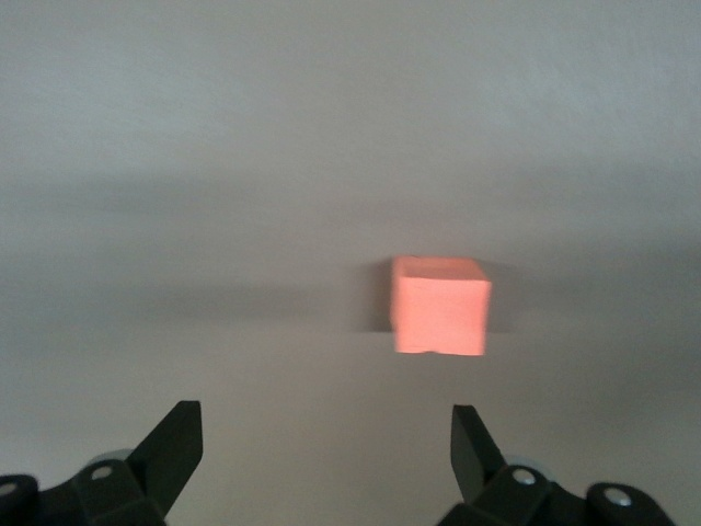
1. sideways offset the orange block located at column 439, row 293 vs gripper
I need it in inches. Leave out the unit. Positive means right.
+2.8
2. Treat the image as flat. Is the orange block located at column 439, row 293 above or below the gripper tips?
above
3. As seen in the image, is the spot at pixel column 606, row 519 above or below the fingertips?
below
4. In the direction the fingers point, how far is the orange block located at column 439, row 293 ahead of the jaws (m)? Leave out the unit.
0.140
